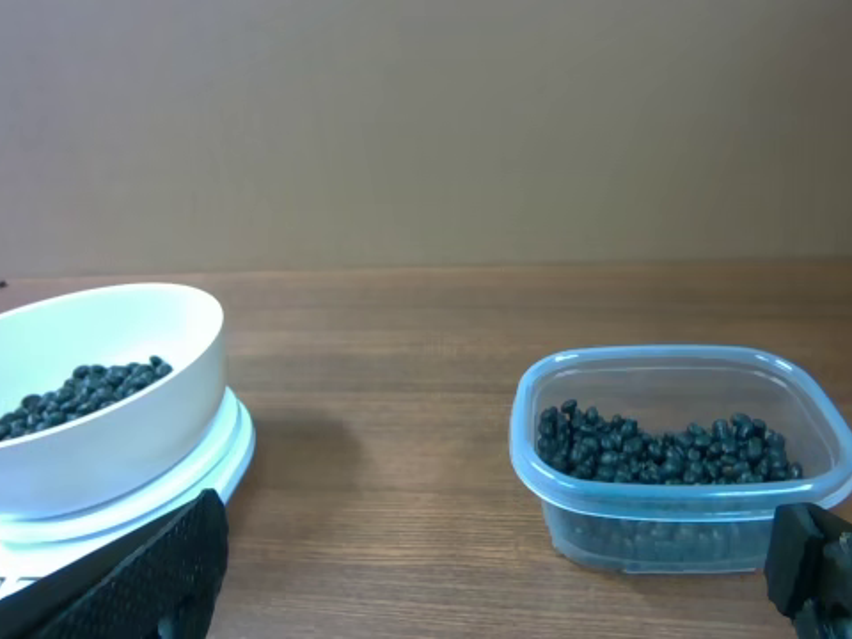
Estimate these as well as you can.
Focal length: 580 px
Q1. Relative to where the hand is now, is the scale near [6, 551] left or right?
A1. left

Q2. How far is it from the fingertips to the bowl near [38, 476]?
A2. 0.272m

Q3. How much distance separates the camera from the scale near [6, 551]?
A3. 0.291m

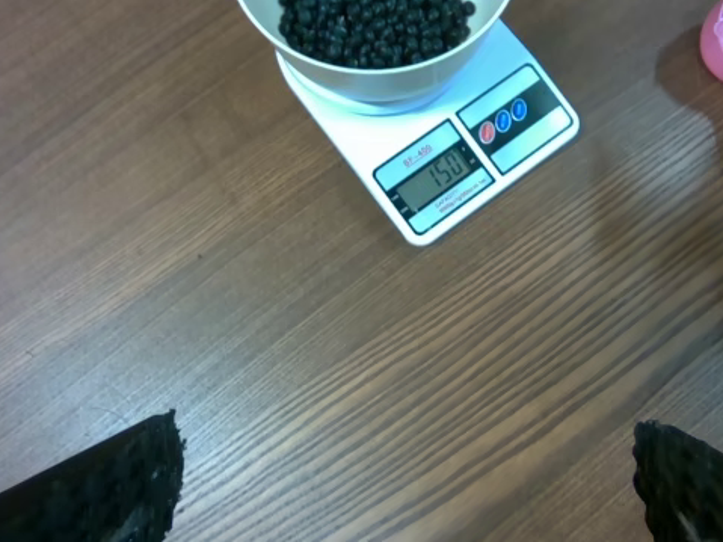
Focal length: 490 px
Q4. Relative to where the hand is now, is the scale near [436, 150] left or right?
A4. right

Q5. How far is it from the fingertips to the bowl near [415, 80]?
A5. 0.230m

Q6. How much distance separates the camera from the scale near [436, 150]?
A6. 0.336m

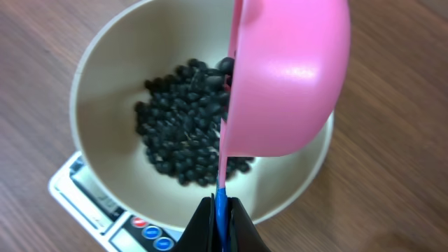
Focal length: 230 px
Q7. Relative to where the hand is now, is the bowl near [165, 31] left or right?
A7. left

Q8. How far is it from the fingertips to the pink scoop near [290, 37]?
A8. 0.070m

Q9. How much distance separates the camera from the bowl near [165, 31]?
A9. 0.188m

